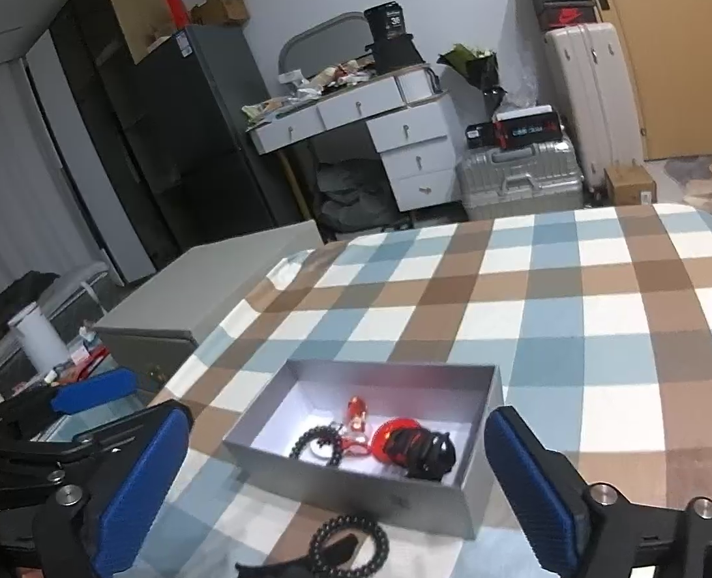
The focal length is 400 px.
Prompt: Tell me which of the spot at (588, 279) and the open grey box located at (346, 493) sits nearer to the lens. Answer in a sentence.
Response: The open grey box located at (346, 493) is nearer the lens.

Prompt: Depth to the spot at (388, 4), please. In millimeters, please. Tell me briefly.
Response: Roughly 1382 millimeters.

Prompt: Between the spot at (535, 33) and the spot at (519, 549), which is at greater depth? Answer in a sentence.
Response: I'd go with the spot at (535, 33).

